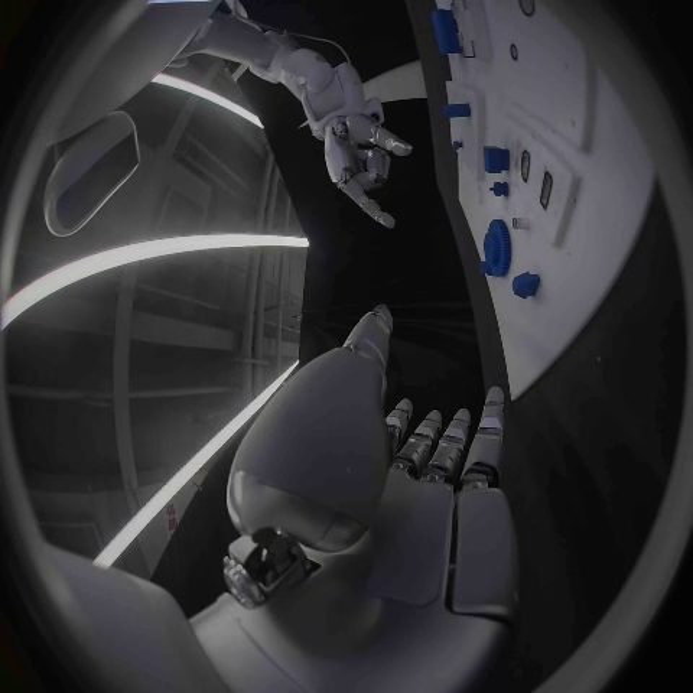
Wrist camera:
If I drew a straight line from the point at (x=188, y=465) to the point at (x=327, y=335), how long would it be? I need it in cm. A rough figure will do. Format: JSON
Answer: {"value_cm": 129}
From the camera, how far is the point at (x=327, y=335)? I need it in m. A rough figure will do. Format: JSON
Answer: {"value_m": 1.33}
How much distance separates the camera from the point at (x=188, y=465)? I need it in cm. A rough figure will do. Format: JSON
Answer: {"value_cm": 103}
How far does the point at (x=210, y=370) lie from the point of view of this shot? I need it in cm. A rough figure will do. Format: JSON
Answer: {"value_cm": 201}
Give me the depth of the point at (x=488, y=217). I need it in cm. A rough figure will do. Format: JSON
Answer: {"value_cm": 22}
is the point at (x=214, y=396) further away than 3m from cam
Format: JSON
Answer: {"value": false}
